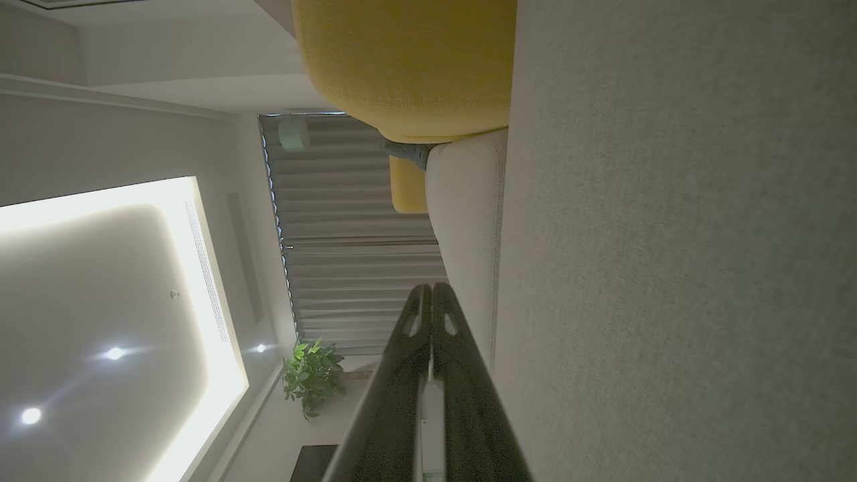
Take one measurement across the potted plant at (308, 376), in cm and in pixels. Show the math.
Physical size: about 71.9 cm
Endpoints: (285, 396), (336, 353)
Size in pixels = sqrt((336 - 285)^2 + (396 - 353)^2) = 67 px
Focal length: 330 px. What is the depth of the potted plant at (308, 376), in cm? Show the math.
Depth = focal length * physical size / size in pixels = 330 * 71.9 / 67 = 354.1 cm
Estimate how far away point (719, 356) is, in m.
0.13
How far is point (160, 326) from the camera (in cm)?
252.6
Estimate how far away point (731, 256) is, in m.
0.12
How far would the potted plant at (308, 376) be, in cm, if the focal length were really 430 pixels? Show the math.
Depth = focal length * physical size / size in pixels = 430 * 71.9 / 67 = 461.4 cm
